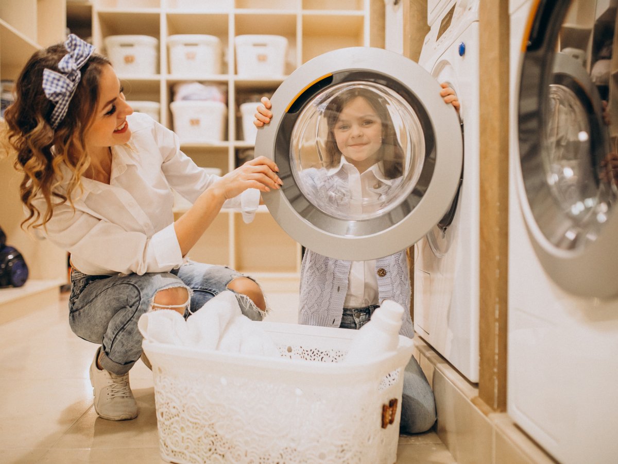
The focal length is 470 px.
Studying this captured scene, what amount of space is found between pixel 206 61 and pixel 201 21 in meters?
0.34

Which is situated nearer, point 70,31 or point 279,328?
point 279,328

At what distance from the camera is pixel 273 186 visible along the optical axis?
1068 millimetres

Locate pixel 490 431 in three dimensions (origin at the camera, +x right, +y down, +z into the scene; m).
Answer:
(0.31, 0.34, 0.81)

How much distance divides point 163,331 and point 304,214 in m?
0.42

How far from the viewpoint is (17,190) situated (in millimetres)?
2447

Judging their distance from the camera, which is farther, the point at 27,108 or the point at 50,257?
the point at 50,257

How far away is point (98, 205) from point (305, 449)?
75cm

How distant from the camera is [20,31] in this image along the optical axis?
235 cm

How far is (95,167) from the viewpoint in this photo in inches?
46.8

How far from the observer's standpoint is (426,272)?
3.96 feet

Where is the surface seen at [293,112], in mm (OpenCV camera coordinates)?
(-37, -280, 1096)

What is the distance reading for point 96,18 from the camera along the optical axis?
9.28ft

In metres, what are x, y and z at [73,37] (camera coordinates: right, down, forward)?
(-0.52, -0.43, 1.03)

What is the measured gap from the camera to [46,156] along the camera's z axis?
1050mm

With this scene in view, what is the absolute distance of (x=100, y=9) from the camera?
2.81 meters

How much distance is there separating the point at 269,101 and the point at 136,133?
1.36 ft

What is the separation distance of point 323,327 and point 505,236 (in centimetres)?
46

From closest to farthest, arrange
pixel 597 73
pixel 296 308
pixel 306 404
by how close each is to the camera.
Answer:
pixel 597 73, pixel 306 404, pixel 296 308

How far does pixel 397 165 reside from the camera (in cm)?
117

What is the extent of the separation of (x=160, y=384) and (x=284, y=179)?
516 mm

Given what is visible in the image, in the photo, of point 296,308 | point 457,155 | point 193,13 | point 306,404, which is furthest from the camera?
point 193,13

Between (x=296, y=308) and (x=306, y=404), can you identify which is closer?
(x=306, y=404)
